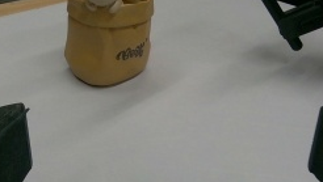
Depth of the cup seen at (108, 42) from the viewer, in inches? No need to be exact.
The cup seen at (108, 42) sits about 10 inches away.

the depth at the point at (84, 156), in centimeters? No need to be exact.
Around 20 centimeters.

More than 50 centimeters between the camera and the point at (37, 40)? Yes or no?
No

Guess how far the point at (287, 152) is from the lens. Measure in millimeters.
Estimated at 232 millimeters.

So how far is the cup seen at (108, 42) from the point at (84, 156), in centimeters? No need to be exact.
Roughly 10 centimeters.

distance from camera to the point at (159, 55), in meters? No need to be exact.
The point at (159, 55) sits about 0.34 meters away.

